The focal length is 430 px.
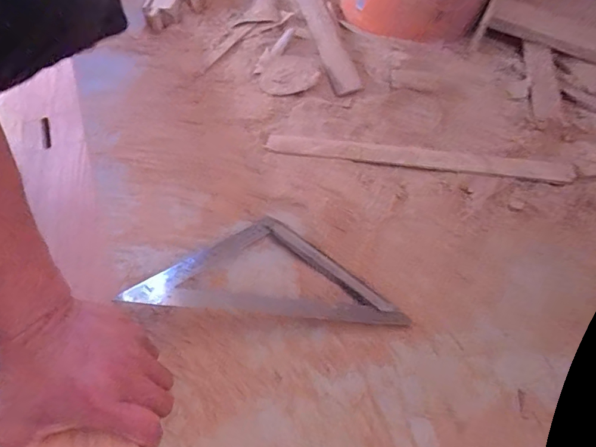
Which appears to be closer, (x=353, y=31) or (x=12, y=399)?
(x=12, y=399)

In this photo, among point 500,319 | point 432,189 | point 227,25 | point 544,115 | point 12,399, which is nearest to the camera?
point 12,399

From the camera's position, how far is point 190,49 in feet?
2.60

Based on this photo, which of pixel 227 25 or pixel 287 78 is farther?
pixel 227 25

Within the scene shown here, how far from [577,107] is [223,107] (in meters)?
0.54

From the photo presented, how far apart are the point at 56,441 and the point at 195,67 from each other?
60.7 centimetres

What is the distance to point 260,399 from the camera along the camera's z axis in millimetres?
418

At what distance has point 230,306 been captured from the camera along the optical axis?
46.9 cm

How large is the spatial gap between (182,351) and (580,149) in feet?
1.94

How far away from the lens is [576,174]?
1.921 ft

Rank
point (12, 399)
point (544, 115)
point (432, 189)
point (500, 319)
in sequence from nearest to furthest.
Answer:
point (12, 399), point (500, 319), point (432, 189), point (544, 115)

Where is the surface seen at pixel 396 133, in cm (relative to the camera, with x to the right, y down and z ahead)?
(14.6, -13.3, 64.5)

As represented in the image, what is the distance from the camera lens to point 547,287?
1.623ft

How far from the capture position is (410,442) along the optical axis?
399 millimetres

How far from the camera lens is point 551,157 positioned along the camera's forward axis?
0.60 m

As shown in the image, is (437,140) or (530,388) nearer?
(530,388)

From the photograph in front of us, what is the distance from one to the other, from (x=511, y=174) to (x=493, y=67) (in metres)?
0.26

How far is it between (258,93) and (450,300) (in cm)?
43.7

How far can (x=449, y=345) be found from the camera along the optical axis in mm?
455

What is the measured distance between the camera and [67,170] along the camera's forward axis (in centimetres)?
49.1

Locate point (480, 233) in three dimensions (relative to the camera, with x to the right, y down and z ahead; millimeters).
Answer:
(226, 12, 541)

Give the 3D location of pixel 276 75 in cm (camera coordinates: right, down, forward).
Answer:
(-3.6, -24.4, 71.9)

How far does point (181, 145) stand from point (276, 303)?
295 millimetres
